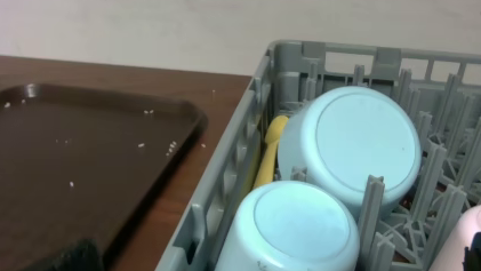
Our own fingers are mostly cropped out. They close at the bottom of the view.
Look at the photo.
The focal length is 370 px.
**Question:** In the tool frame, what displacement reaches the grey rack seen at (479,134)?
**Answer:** Right 19.5 cm, then down 7.9 cm, then forward 25.4 cm

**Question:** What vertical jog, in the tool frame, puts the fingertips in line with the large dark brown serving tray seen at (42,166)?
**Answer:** Down 12.5 cm

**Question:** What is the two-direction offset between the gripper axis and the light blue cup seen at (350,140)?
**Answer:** Right 5.5 cm, then down 5.2 cm

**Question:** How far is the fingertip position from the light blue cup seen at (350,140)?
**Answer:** 19.9 cm

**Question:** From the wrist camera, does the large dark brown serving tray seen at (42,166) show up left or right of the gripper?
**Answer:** Left

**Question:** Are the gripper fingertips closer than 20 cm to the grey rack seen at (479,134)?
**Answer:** No

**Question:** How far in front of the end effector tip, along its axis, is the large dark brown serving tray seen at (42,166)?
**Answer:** 26.8 cm

